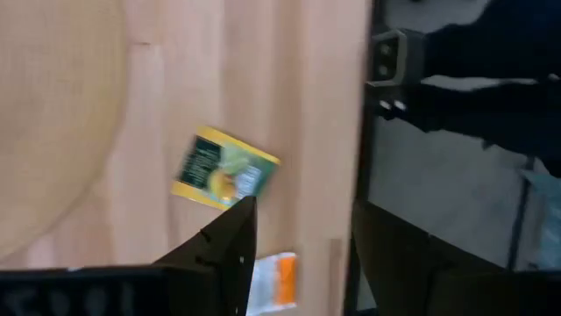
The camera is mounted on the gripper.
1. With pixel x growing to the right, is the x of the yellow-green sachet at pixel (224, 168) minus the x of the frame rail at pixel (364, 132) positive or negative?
negative
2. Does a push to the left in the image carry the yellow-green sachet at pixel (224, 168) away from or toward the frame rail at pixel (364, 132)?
away from
